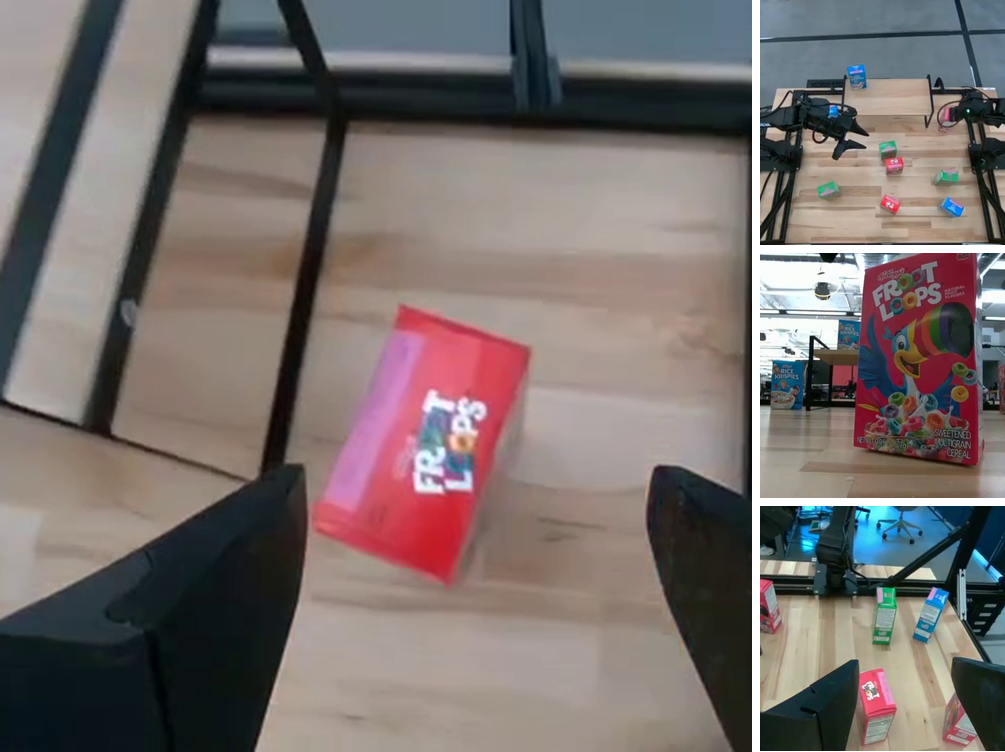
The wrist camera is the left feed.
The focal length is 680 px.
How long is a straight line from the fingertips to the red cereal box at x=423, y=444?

8 cm.

